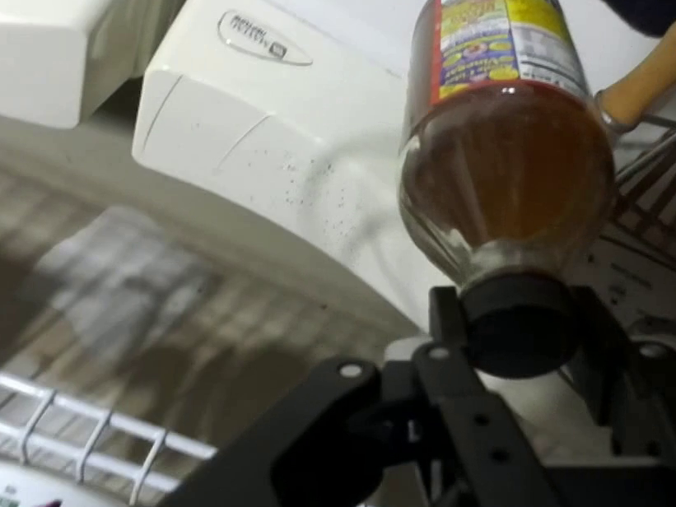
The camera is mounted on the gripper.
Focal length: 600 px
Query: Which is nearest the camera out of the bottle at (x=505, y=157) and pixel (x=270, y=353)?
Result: bottle at (x=505, y=157)
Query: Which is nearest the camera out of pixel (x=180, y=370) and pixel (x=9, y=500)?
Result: pixel (x=9, y=500)
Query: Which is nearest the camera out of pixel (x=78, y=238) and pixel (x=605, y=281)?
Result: pixel (x=605, y=281)
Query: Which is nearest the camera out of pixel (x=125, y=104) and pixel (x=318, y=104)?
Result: pixel (x=318, y=104)
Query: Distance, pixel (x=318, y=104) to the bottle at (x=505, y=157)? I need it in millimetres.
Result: 264
